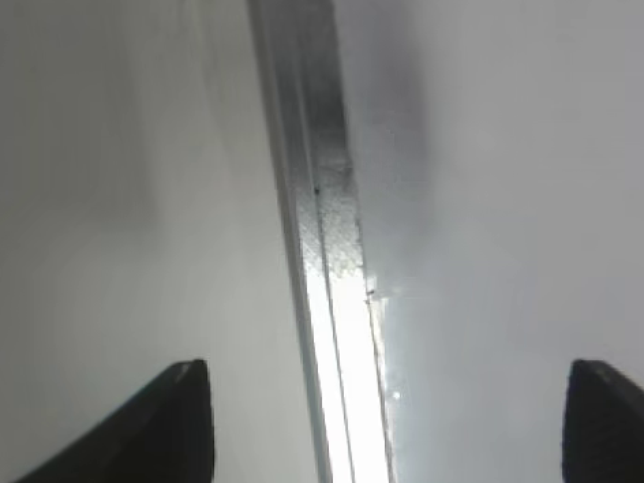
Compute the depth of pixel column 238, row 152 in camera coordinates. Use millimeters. About 181 millimeters.
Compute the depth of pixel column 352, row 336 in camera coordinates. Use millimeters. About 196 millimeters.
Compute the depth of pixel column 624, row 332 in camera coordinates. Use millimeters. About 207 millimeters.
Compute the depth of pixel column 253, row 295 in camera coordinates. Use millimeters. About 191 millimeters.
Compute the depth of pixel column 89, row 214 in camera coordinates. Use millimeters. About 180 millimeters.
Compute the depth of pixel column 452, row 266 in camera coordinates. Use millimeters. About 194 millimeters.
